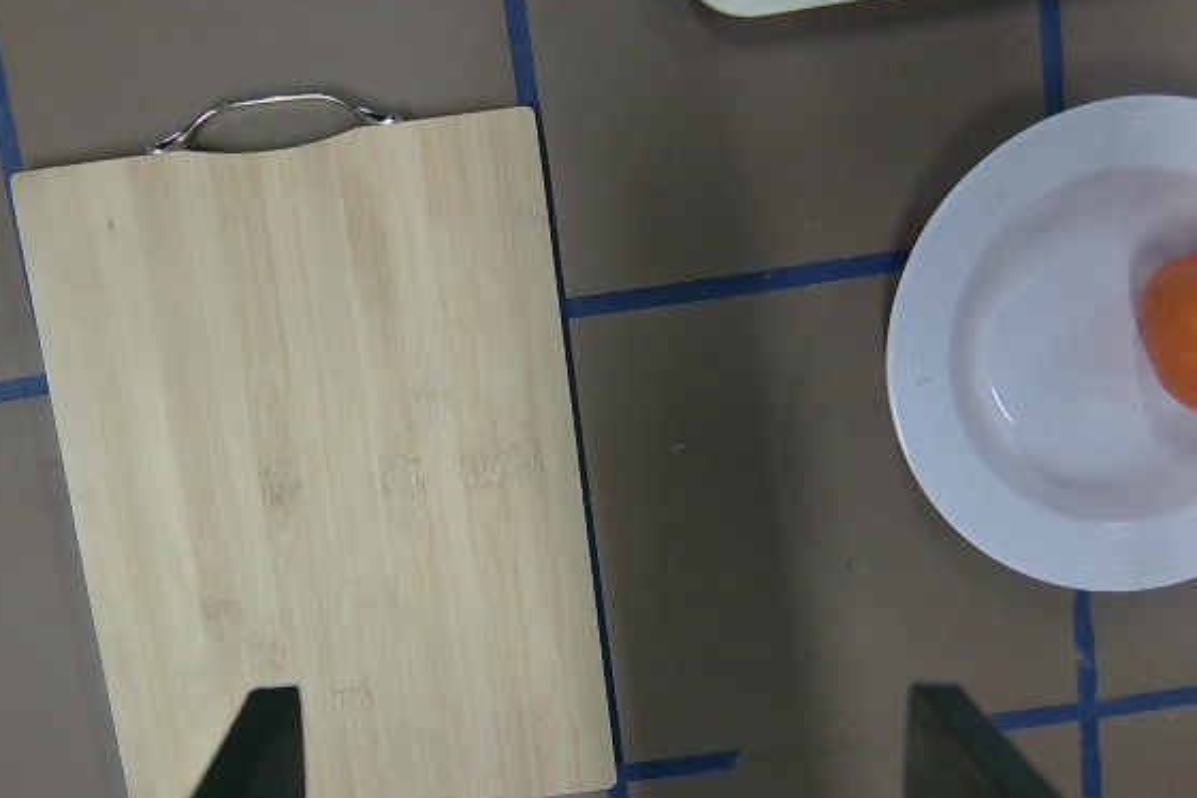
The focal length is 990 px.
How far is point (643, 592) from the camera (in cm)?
49.1
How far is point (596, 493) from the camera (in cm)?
48.4
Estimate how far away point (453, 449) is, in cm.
47.5
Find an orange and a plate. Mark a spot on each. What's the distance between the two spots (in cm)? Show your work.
Orange: at (1161, 304), depth ≈ 43.1 cm
Plate: at (1042, 436), depth ≈ 46.7 cm
Difference in the image plane ≈ 6.9 cm
Depth difference = 46.7 - 43.1 = 3.6 cm
Straight-line distance = √(difference in the image plane² + depth difference²) = √(6.9² + 3.6²) = 7.8 cm
